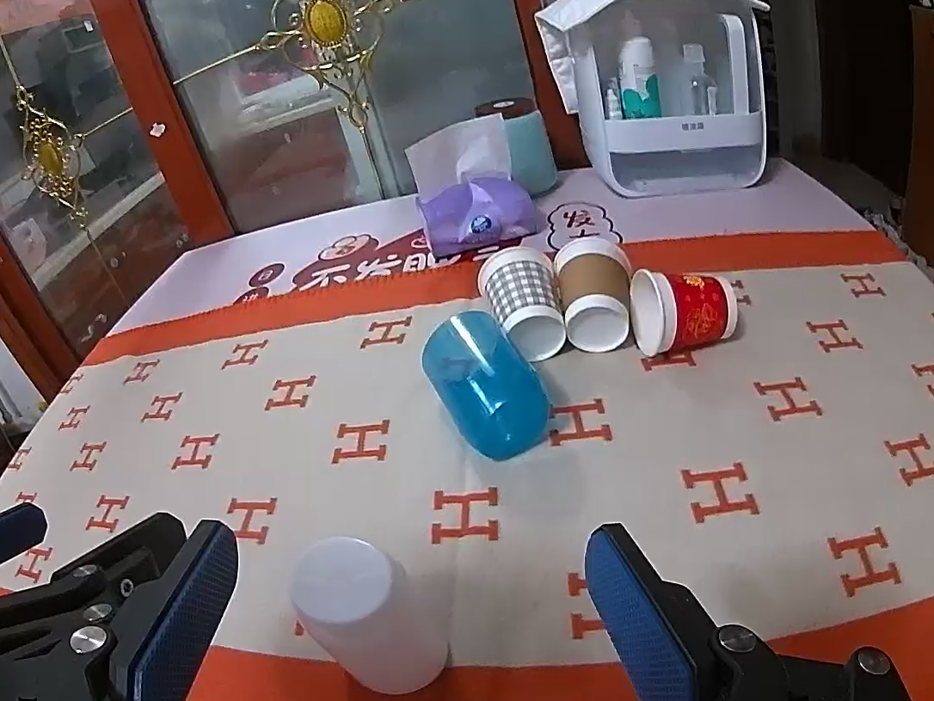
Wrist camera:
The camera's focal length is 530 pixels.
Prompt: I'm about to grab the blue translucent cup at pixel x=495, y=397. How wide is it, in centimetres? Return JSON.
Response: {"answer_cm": 6.9}

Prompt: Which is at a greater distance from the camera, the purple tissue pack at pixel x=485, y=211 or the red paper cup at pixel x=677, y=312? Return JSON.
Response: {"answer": "purple tissue pack"}

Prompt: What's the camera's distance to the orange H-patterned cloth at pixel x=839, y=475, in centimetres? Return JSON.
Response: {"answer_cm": 27.7}

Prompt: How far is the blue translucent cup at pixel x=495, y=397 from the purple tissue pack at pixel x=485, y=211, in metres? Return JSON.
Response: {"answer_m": 0.340}

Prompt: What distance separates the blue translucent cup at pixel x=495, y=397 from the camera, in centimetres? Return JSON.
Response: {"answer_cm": 35.8}

